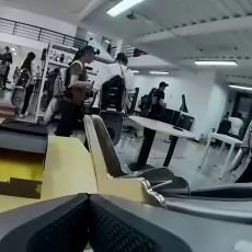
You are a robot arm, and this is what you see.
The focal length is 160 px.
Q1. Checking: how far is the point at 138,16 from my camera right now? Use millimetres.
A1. About 9442 mm.

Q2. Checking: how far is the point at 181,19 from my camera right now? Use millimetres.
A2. About 9264 mm.

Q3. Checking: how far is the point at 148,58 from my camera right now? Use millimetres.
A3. About 14270 mm.

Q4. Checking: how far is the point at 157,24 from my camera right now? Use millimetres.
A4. About 10210 mm.

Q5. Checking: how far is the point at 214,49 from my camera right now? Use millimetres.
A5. About 11993 mm.

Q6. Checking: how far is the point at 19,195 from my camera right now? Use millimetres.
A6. About 1065 mm.

